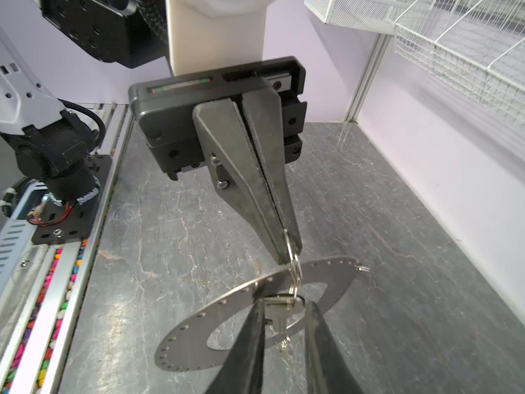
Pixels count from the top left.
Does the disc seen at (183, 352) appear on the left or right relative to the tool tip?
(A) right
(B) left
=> B
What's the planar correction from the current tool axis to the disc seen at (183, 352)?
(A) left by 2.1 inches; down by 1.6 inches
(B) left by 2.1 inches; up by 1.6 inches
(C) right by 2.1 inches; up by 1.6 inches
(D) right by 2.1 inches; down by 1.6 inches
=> A
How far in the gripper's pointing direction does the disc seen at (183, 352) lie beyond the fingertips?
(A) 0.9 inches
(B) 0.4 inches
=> B
